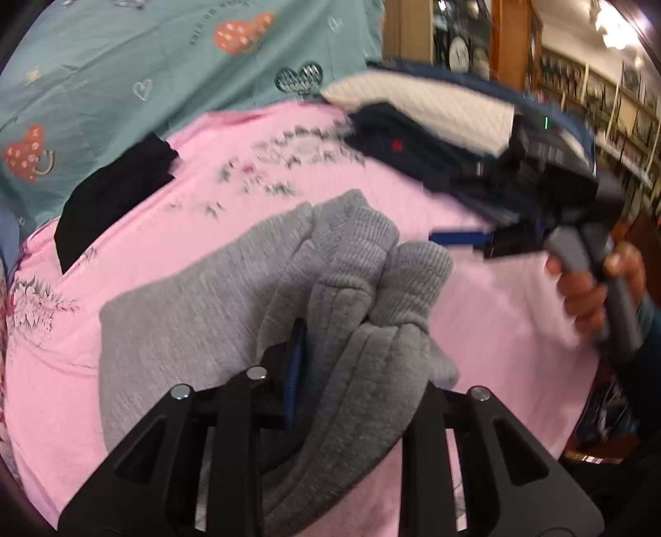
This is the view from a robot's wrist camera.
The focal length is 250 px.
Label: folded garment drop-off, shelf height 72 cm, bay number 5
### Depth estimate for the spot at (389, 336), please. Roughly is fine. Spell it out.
Three inches.

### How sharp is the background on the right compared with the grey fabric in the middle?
The background on the right looks blurrier than the grey fabric.

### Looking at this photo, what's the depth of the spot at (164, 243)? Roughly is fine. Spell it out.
Eleven inches.

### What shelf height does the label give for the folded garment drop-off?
The label gives a shelf height of 72 cm.

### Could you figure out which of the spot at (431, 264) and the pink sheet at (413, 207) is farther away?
The pink sheet at (413, 207).

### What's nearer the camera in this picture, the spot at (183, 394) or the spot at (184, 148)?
The spot at (183, 394).

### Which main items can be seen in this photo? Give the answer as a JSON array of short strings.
["grey garment", "pink floral sheet", "teal fabric with hearts", "black cloth", "white pillow", "black gripper jaws", "hand holding a black device", "shelves"]

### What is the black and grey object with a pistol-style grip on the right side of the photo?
A hand-held gripper

